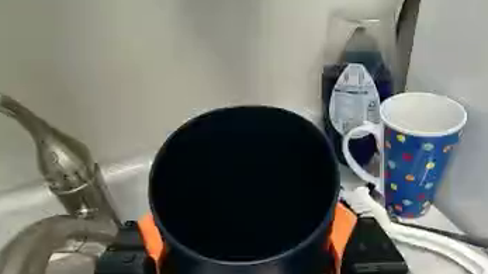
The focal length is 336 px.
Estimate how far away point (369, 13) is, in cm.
39.3
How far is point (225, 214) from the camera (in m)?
0.15
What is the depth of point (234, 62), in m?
0.42
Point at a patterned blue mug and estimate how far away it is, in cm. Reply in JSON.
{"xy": [419, 162], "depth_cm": 36.1}
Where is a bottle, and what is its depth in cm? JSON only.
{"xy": [359, 92], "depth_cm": 40.4}
